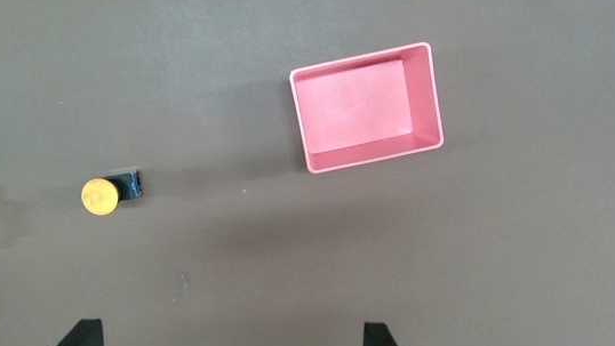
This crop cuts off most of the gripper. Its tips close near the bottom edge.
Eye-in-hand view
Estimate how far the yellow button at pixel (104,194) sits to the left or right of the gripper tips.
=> left: 15.4 centimetres
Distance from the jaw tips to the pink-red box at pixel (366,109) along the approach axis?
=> about 36.6 centimetres
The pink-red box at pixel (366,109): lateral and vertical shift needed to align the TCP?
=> right: 13.1 centimetres, then up: 9.3 centimetres
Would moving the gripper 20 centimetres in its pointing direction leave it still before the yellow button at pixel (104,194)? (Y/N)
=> Y
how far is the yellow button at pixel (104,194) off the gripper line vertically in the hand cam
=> up: 0.3 centimetres
